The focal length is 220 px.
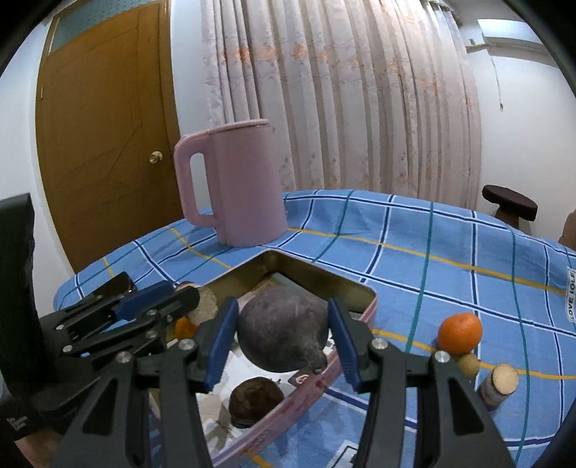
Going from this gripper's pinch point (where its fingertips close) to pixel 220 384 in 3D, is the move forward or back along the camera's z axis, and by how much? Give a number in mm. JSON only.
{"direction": "forward", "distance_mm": 29}

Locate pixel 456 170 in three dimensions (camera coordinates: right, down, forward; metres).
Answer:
(1.574, -0.685, 1.428)

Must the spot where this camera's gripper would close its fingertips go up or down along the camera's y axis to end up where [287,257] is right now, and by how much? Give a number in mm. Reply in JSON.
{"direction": "up", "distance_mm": 23}

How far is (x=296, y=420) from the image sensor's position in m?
0.126

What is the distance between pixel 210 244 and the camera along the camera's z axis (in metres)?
0.408

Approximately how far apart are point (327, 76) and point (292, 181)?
1.992 feet

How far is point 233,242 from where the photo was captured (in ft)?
1.271

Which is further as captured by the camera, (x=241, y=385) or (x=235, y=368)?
(x=235, y=368)

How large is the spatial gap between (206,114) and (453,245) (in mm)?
934

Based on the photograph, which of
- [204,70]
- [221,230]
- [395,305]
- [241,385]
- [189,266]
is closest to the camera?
[241,385]

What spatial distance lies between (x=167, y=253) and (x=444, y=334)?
0.427 metres

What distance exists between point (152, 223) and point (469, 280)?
1144 millimetres

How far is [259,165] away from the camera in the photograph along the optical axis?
1.104 ft

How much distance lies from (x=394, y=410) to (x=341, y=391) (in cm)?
12.6

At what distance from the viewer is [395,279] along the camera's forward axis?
0.252 metres

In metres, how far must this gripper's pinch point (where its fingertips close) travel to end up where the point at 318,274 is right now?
0.106

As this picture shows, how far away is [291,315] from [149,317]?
0.084 m

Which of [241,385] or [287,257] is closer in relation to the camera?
[241,385]

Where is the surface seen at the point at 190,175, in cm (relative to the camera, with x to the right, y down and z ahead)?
(-14.5, -11.2, 31.7)

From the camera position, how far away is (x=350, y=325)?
84 millimetres

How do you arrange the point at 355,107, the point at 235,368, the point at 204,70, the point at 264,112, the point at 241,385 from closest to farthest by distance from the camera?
the point at 241,385 → the point at 235,368 → the point at 204,70 → the point at 264,112 → the point at 355,107

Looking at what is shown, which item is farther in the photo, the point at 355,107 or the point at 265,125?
the point at 355,107

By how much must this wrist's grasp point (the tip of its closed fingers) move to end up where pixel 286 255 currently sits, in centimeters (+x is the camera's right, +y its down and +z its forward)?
(0.4, -2.6, 12.7)

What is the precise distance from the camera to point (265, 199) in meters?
0.365

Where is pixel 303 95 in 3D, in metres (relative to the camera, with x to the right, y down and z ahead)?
(0.101, -0.698, 0.845)

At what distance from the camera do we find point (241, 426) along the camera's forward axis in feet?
0.393

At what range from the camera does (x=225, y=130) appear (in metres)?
0.297
